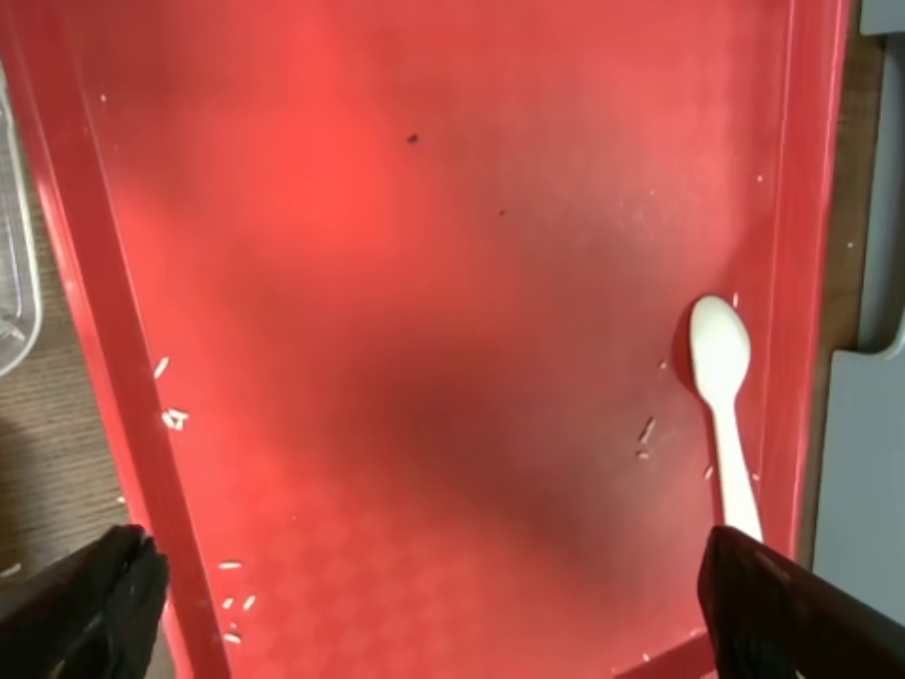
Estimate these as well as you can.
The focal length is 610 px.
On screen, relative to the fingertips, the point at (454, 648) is lower.
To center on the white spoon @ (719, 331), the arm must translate right.
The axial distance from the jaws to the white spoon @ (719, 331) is 17.7 centimetres.
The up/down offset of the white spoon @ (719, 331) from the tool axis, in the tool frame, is 4.3 centimetres down.
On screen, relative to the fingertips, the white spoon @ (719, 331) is higher.
